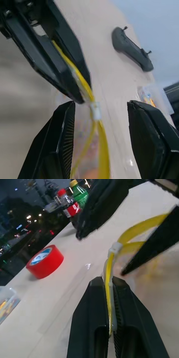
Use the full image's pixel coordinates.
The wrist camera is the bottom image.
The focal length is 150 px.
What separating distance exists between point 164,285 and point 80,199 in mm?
447

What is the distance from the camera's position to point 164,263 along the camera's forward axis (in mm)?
207

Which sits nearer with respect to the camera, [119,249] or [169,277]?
[119,249]

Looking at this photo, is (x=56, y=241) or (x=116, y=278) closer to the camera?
(x=116, y=278)

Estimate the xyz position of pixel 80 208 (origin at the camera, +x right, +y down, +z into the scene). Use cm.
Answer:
(-3.1, -20.9, 51.5)

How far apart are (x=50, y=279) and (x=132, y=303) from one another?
32.7 centimetres

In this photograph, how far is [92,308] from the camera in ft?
0.214

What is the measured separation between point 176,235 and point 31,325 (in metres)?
0.264

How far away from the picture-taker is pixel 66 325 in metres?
0.216

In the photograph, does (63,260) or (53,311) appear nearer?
(53,311)

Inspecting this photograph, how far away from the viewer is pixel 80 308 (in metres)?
0.070

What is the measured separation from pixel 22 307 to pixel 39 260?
14.0cm

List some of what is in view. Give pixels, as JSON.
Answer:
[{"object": "clear plastic bag", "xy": [80, 279]}]

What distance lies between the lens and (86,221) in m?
0.102

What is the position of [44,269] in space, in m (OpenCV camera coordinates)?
(-0.119, 0.004, 0.396)

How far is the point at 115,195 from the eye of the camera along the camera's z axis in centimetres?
10.0

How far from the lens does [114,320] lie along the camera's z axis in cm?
6.7

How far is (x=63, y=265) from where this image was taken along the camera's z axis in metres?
0.401
